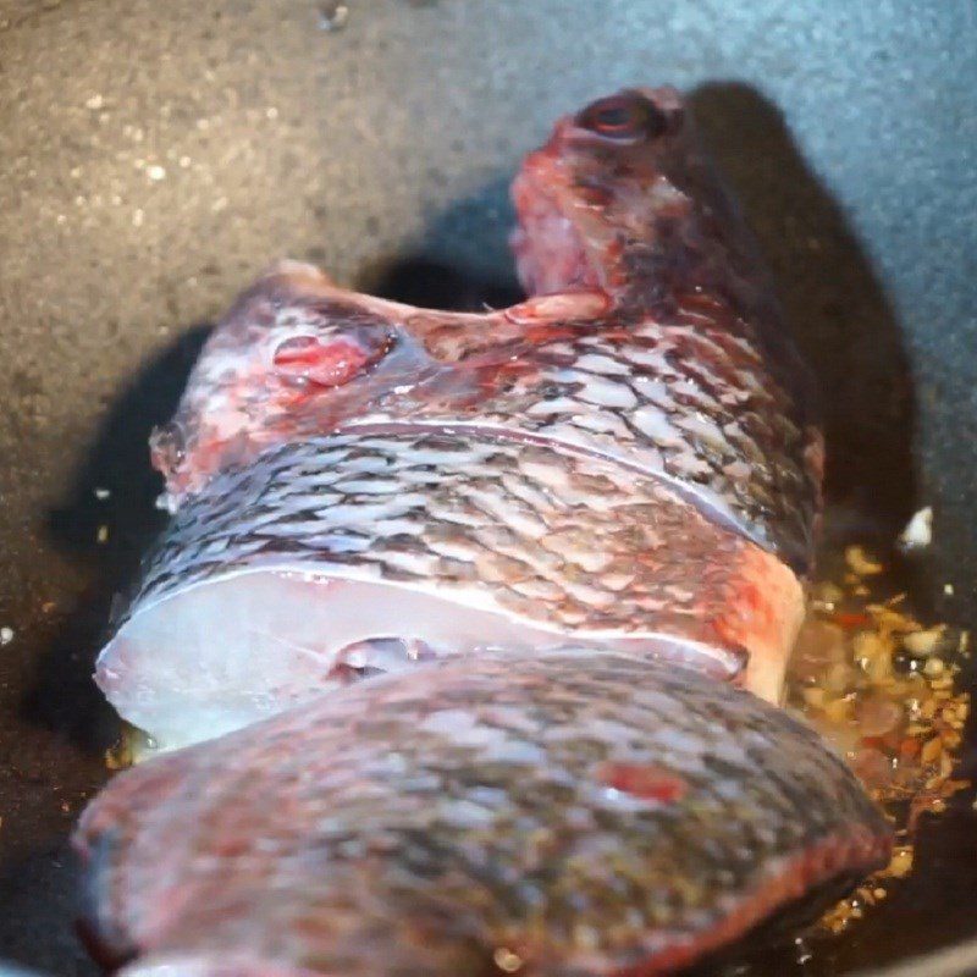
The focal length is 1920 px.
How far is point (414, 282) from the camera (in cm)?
39.9
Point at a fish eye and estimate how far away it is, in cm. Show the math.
Pixel: (623, 119)
Opposite edges: (577, 116), (667, 120)
Apparent size = √((667 − 577)² + (120 − 116)²) = 90 px
Physical size ≈ 1.6 cm
Depth = focal length × physical size ÷ apparent size = 1920 × 1.6 ÷ 90 = 34.1 cm
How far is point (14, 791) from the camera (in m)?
0.322
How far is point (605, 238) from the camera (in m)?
0.323
